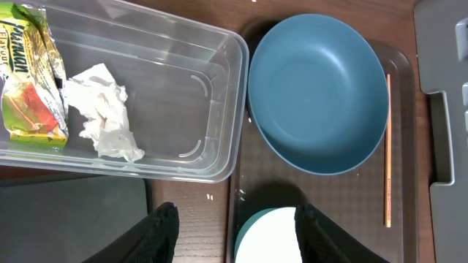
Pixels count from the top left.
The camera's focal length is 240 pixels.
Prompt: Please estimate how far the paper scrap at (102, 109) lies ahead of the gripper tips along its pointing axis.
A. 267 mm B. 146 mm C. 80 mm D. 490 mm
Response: B.

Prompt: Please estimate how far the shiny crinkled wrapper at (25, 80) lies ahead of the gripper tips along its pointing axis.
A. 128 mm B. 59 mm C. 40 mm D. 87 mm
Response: A.

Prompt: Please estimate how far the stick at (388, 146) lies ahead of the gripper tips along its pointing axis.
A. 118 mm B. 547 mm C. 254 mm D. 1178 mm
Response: C.

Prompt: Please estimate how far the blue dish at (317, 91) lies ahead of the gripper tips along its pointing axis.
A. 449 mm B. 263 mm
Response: B.

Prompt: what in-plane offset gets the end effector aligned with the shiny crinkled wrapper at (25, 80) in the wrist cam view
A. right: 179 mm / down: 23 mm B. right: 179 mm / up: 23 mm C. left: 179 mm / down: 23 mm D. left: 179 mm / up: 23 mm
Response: D.

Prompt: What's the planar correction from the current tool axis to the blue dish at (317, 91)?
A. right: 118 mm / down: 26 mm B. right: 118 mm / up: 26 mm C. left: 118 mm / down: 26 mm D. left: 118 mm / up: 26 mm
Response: A.

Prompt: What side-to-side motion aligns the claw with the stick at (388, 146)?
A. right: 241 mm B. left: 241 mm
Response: A.

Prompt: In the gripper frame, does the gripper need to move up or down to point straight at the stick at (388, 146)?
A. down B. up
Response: A.

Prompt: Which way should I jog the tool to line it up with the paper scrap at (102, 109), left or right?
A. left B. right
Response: A.

